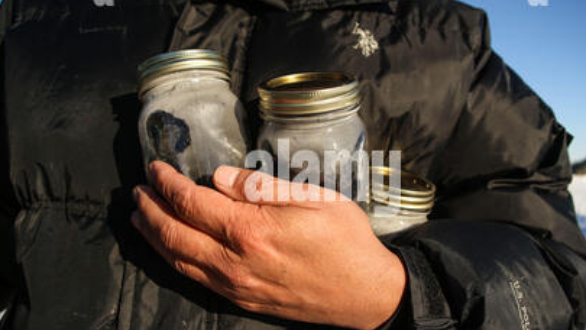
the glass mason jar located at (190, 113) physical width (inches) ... 3
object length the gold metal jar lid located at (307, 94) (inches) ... 3
